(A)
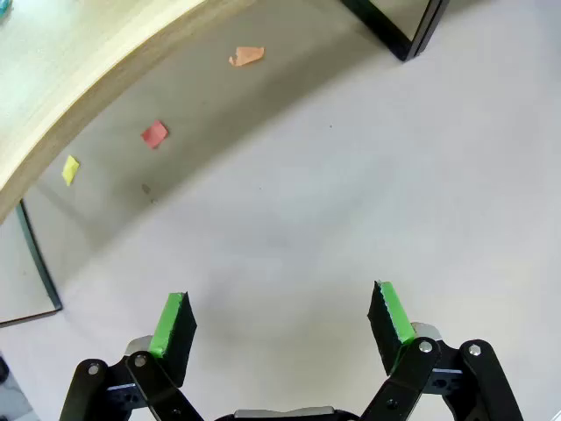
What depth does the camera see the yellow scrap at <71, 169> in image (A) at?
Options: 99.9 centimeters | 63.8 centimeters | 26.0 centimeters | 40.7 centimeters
26.0 centimeters
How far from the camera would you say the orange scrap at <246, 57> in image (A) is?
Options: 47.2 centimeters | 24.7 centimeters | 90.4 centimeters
24.7 centimeters
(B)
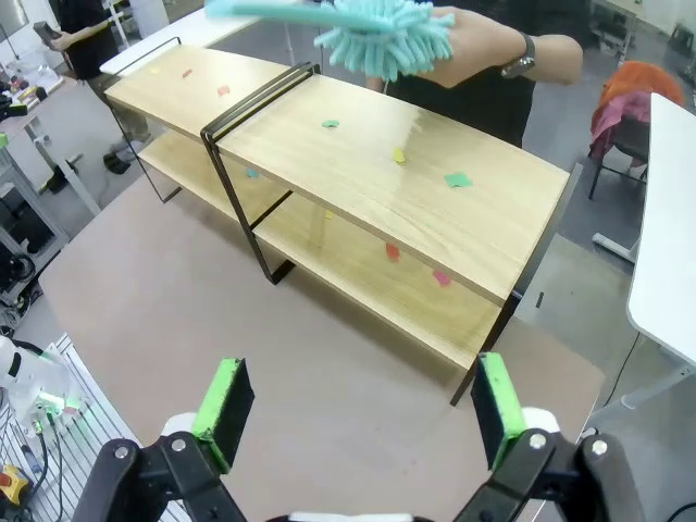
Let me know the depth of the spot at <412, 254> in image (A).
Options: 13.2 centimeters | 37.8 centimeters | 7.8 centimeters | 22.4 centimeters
22.4 centimeters
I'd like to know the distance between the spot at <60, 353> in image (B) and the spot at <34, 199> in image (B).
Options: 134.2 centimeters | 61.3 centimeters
134.2 centimeters
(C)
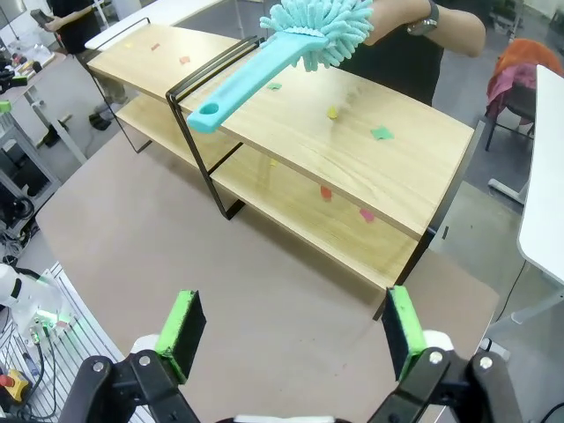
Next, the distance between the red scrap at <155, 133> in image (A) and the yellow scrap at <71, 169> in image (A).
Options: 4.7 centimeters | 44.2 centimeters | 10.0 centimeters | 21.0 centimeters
10.0 centimeters
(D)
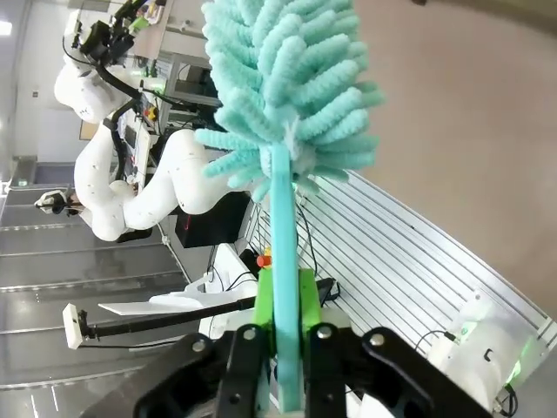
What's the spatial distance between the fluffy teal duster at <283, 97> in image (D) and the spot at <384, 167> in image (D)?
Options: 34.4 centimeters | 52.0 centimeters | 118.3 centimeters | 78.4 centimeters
52.0 centimeters
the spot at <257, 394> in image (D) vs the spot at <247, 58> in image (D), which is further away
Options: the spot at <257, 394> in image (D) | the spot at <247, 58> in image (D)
the spot at <247, 58> in image (D)
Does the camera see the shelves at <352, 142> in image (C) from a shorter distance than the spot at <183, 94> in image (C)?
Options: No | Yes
Yes
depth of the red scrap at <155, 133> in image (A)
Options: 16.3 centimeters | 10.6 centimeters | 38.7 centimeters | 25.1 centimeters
25.1 centimeters
